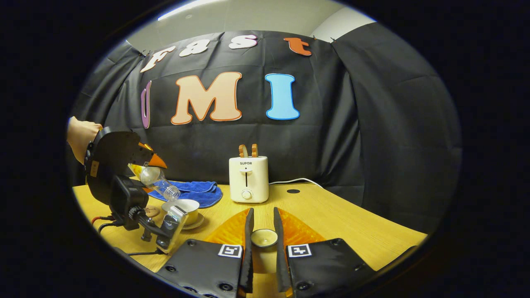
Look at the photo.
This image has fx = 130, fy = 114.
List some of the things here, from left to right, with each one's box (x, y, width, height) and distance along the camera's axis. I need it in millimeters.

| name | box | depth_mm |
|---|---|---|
| blue towel | [148, 181, 74, 27] | 469 |
| orange letter | [171, 72, 71, 53] | 612 |
| white toaster | [229, 156, 40, 47] | 420 |
| bread slice | [238, 144, 10, 14] | 525 |
| blue letter | [265, 74, 35, 46] | 651 |

